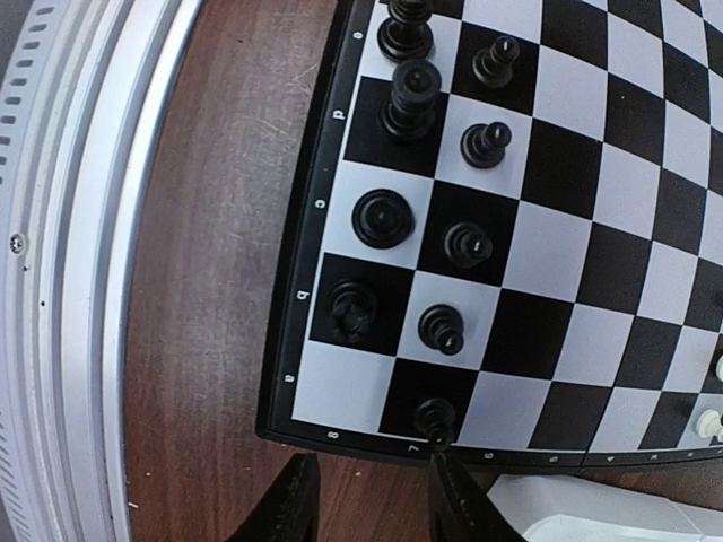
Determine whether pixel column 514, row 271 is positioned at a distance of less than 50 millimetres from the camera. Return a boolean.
false
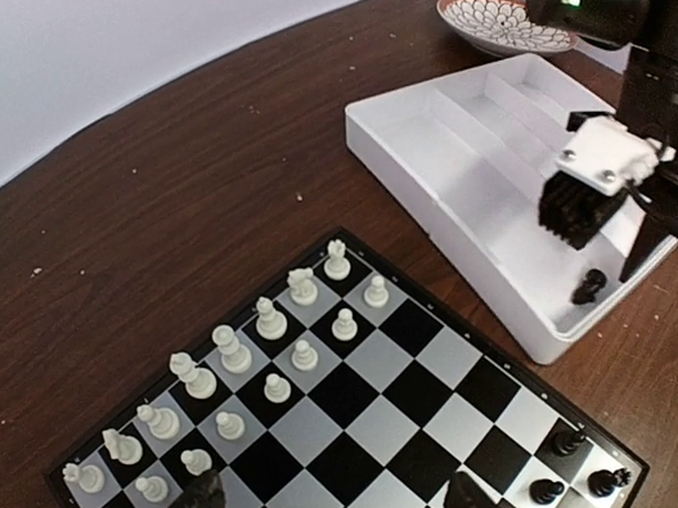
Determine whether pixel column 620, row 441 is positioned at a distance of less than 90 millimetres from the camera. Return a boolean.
false
